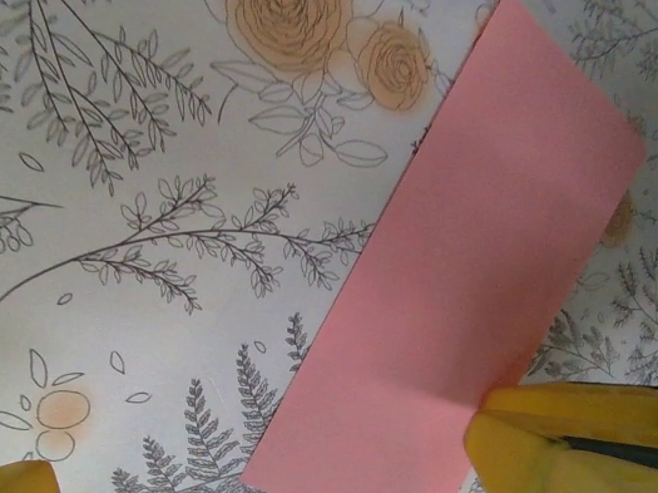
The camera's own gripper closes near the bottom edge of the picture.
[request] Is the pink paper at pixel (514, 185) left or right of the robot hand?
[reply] right
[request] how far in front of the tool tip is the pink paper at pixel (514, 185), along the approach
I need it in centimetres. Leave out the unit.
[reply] 13
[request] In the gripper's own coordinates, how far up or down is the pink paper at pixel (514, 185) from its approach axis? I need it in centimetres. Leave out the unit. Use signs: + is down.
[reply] -3
